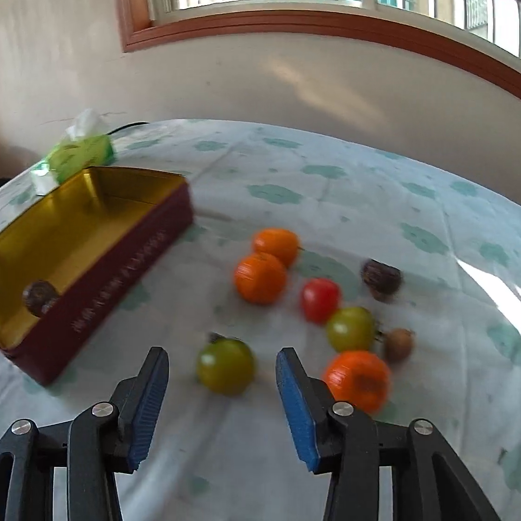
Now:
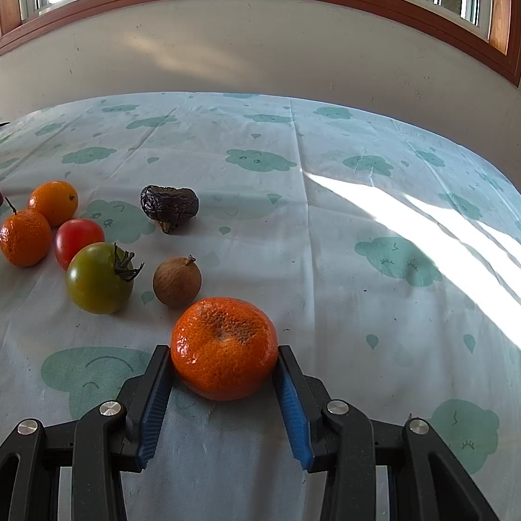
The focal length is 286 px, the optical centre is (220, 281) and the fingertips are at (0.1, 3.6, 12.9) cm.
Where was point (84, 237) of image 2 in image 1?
[332, 296]
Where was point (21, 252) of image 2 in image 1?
[267, 295]
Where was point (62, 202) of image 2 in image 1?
[292, 250]
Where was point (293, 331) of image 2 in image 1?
[454, 387]
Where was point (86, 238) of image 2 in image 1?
[333, 297]
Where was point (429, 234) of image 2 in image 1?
out of view
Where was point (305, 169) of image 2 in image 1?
[455, 254]
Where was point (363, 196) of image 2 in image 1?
[491, 285]
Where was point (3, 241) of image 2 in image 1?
[243, 278]
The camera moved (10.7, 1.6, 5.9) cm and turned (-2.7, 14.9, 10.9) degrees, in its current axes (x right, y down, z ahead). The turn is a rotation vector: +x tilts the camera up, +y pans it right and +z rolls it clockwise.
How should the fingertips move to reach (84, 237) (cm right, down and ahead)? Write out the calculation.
Match in image 1: (332, 296)
Lens distortion: too large to triangulate
Depth by eye ≈ 14.9 cm
Right of the camera ≈ -7.8 cm
Down from the camera ≈ -2.5 cm
Offset = (right, down, depth) - fingertips = (-7.8, -2.5, 14.9) - (0.1, 3.6, 12.9) = (-7.9, -6.1, 2.0) cm
Between the fingers? no
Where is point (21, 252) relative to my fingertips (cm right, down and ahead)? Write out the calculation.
Match in image 1: (267, 295)
Lens distortion: too large to triangulate
Depth by eye ≈ 15.0 cm
Right of the camera ≈ -12.8 cm
Down from the camera ≈ -1.9 cm
Offset = (right, down, depth) - fingertips = (-12.8, -1.9, 15.0) - (0.1, 3.6, 12.9) = (-12.9, -5.5, 2.1) cm
Between the fingers? no
